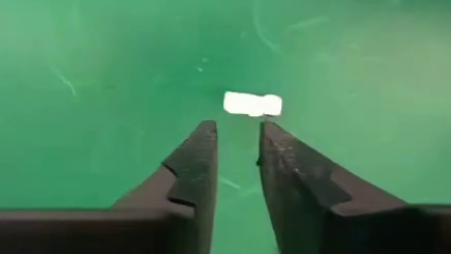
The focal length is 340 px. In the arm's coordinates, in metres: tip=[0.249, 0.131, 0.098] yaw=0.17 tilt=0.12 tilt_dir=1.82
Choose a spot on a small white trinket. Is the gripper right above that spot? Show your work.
Small white trinket: at (252, 104)
Spot straight below the gripper: (234, 73)
Offset right in the picture ≈ 0.012 m
Offset up in the picture ≈ -0.019 m
Picture right, in the arm's axes = (cos(yaw), sin(yaw)) = (cos(0.17), sin(0.17)) = (0.986, 0.169)
Picture up, in the arm's axes = (-sin(yaw), cos(yaw)) = (-0.169, 0.986)
Move = offset right · picture right + offset up · picture up = 0.012 · (0.986, 0.169) + (-0.019) · (-0.169, 0.986) = (0.015, -0.017) m
New position = tip + move = (0.249, 0.131) + (0.015, -0.017) = (0.264, 0.114) m
Distance to move = √(0.015² + (-0.017)²) = 0.023 m
Lined up (within 0.02 m)? 0.023 ≥ 0.02, so no
